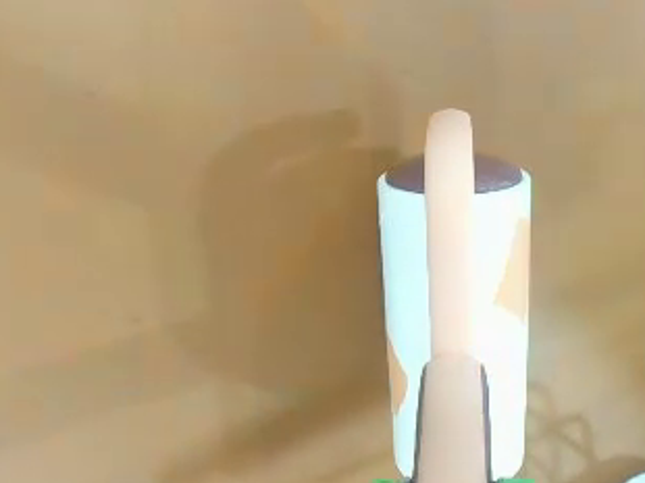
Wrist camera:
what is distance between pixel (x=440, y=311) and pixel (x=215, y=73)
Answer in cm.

10.5 centimeters

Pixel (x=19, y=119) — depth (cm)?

20.5 centimeters

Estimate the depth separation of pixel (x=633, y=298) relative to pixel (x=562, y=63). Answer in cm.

5.3 centimeters

